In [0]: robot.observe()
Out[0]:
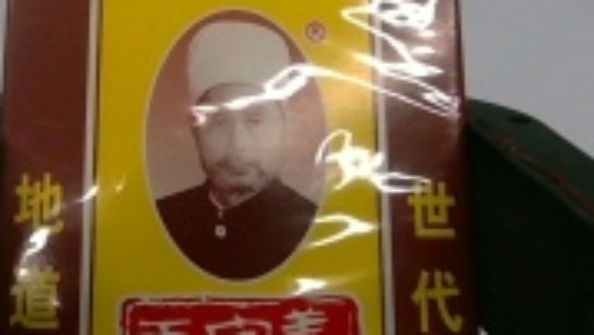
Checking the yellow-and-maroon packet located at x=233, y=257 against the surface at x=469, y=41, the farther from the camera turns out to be the surface at x=469, y=41.
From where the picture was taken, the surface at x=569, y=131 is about 0.235 m away.
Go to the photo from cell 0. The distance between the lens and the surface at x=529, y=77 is 0.244 m.
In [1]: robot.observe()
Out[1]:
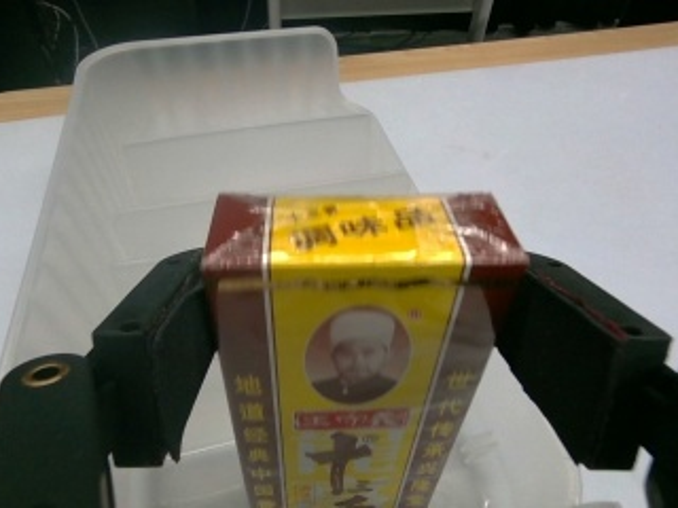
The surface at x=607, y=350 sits 0.068 m from the camera.
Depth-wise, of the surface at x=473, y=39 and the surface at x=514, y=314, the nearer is the surface at x=514, y=314.
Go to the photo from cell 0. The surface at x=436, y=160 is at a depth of 0.092 m.
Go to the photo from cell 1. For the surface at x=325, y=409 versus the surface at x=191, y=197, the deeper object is the surface at x=191, y=197.
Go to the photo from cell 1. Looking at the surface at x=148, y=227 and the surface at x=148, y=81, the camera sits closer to the surface at x=148, y=227.
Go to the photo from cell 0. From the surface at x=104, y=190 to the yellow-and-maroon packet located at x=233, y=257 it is 0.017 m.
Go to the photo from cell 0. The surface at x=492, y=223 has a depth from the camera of 0.090 m.
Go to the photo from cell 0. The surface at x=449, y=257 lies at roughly 0.091 m from the camera.
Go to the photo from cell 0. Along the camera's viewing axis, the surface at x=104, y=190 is 0.084 m out.
